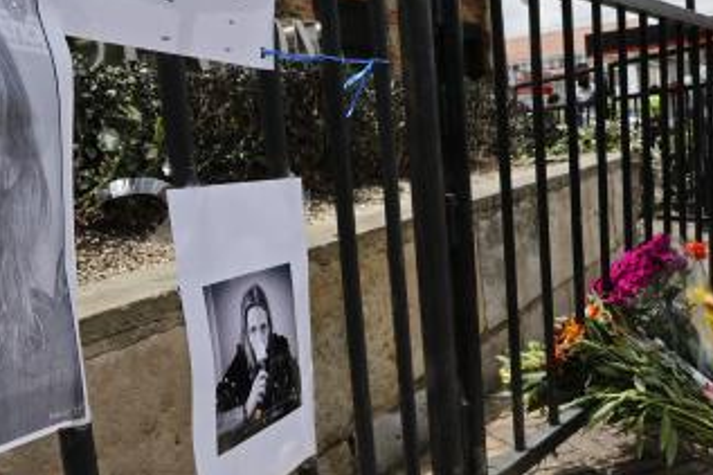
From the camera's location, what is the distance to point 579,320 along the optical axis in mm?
2786

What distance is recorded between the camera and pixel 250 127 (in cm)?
423

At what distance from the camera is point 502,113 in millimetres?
2170

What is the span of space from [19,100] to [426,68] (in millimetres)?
1035

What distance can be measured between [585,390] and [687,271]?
470 mm

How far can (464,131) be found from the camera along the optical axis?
186 centimetres

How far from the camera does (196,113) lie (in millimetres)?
4251

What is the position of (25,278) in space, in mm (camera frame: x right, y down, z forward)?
(-262, 33, 786)

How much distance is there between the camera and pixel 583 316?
9.14 feet

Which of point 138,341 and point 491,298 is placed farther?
point 491,298

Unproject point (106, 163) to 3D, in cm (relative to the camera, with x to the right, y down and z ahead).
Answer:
(-90, -26, 361)

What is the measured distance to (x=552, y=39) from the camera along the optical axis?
180ft

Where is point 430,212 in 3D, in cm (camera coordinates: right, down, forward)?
(13, -4, 176)

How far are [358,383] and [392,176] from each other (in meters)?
0.37

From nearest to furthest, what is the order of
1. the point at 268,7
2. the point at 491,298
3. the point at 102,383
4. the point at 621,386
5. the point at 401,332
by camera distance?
the point at 268,7 < the point at 401,332 < the point at 102,383 < the point at 621,386 < the point at 491,298

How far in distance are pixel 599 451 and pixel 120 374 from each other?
1797 millimetres

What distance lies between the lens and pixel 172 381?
6.98ft

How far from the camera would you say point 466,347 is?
1905mm

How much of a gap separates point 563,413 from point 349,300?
4.82 ft

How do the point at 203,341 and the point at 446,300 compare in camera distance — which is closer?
the point at 203,341

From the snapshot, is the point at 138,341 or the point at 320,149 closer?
the point at 138,341

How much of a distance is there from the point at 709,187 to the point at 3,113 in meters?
3.82

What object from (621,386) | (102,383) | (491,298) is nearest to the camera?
(102,383)
